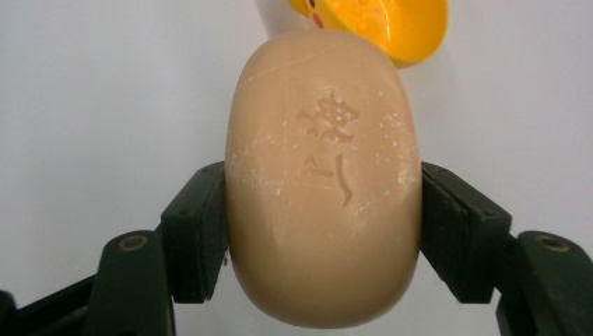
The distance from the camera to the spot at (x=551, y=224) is 20 centimeters.
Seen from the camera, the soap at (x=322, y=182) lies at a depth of 8 centimeters.
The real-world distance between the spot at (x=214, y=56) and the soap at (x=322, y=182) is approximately 16 centimeters.
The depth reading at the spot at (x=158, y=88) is 19 centimeters.
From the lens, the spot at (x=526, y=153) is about 21 centimeters away.
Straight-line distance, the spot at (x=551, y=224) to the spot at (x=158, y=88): 27 centimeters.
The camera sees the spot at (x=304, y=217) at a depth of 7 centimeters.
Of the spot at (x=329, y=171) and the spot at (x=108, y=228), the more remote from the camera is the spot at (x=108, y=228).
